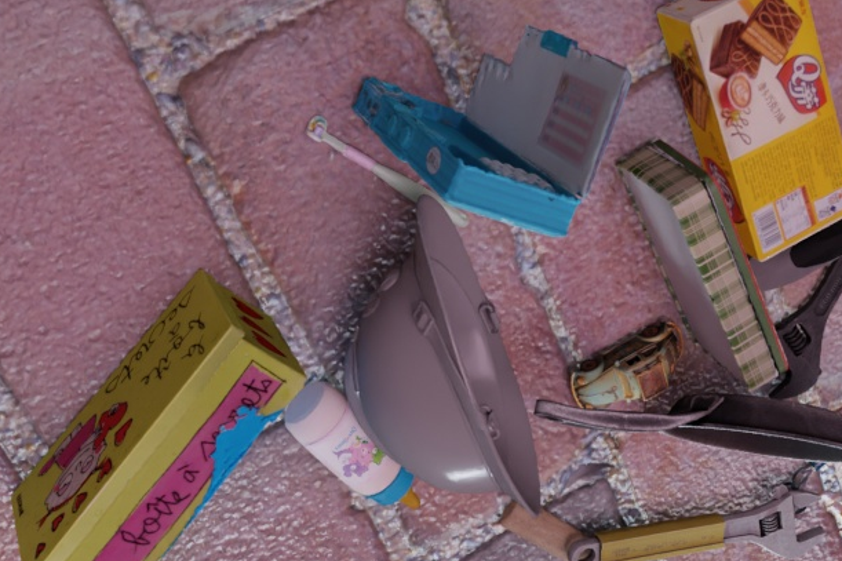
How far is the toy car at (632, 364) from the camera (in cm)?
109.8
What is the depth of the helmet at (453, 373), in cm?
96.5
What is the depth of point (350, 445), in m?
0.987
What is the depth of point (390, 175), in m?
0.969
